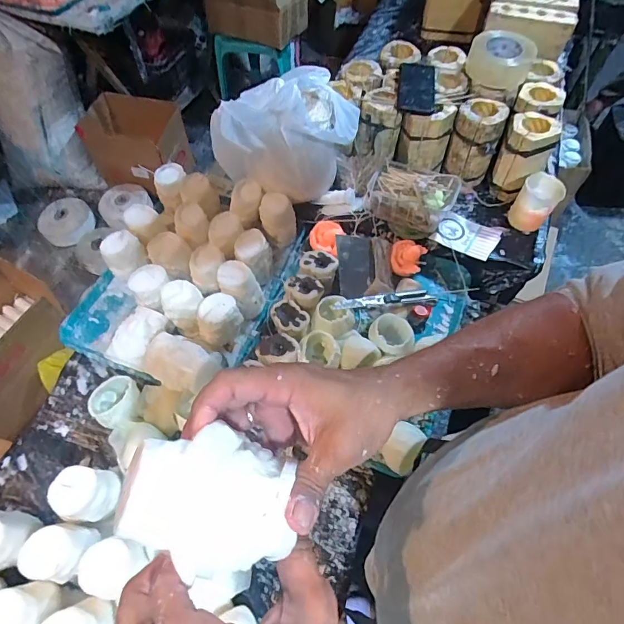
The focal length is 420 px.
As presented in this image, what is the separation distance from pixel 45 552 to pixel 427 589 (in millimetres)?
510

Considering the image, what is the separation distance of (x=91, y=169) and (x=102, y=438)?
1495mm

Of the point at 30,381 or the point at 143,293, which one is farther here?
the point at 30,381

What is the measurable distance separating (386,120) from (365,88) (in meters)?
0.090

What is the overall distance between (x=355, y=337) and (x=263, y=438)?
0.425m

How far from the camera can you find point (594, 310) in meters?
0.332

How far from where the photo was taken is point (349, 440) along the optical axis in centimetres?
27.2

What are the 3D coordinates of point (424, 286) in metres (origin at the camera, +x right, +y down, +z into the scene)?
(0.222, -0.051, 0.822)

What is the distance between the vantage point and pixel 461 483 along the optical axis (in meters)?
0.293

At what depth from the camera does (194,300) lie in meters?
0.735

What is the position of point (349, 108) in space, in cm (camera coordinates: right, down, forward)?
(6.6, -36.3, 74.2)

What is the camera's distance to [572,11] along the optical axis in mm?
941

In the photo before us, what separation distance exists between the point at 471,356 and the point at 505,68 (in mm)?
818

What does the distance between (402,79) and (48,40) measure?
1.515 metres

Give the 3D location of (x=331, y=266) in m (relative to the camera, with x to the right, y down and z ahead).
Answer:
(0.036, -0.085, 0.781)

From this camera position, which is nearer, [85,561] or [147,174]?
[85,561]

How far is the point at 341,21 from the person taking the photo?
84.19 inches

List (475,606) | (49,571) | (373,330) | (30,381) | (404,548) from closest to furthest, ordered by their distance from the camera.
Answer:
1. (475,606)
2. (404,548)
3. (49,571)
4. (373,330)
5. (30,381)

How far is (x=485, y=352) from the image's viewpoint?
0.337 m

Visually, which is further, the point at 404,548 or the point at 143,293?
the point at 143,293

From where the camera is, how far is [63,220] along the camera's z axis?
1709 mm

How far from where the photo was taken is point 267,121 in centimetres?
69.8

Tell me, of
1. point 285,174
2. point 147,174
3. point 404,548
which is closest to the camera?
point 404,548
